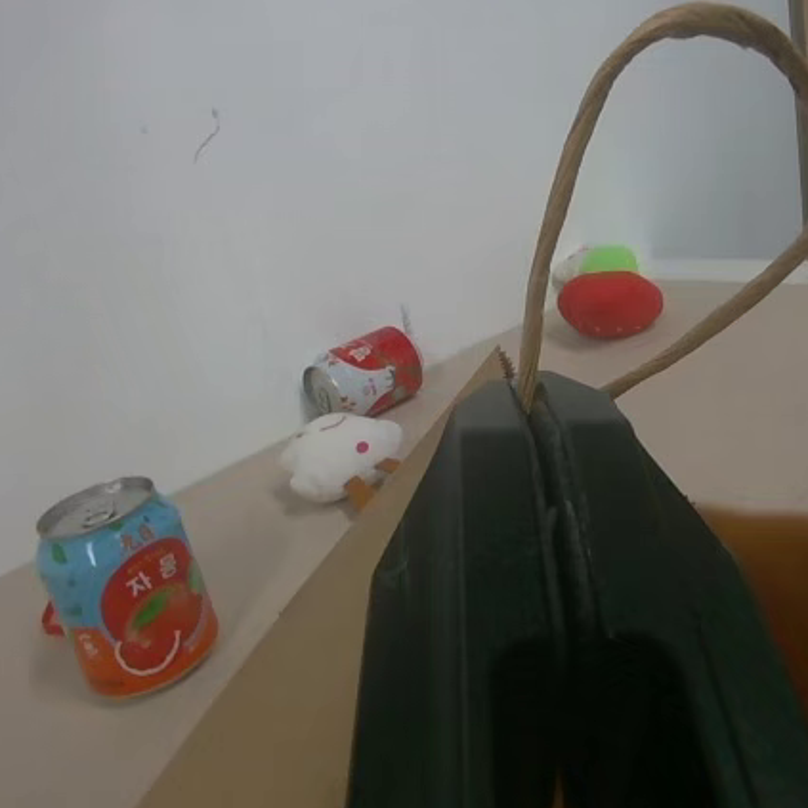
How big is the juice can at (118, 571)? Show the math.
True size ≈ 10.0 cm
Endpoints: (89, 488), (160, 686)
Apparent size = √((160 − 89)² + (686 − 488)²) = 210 px
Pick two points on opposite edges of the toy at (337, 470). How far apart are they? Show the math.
True size ≈ 5.7 cm
Endpoints: (332, 501), (347, 416)
Apparent size = √((347 − 332)² + (501 − 416)²) = 86 px
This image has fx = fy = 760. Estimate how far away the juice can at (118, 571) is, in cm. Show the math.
Depth = focal length × true size ÷ apparent size = 760 × 10.0 ÷ 210 = 36.2 cm
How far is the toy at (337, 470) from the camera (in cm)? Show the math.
Depth = focal length × true size ÷ apparent size = 760 × 5.7 ÷ 86 = 50.4 cm
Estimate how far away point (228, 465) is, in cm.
61.6
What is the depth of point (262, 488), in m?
0.57
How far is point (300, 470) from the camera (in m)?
0.50
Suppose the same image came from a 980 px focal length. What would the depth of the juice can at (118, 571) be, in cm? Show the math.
Depth = focal length × true size ÷ apparent size = 980 × 10.0 ÷ 210 = 46.7 cm
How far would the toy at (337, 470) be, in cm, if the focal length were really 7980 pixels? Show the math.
Depth = focal length × true size ÷ apparent size = 7980 × 5.7 ÷ 86 = 528.9 cm
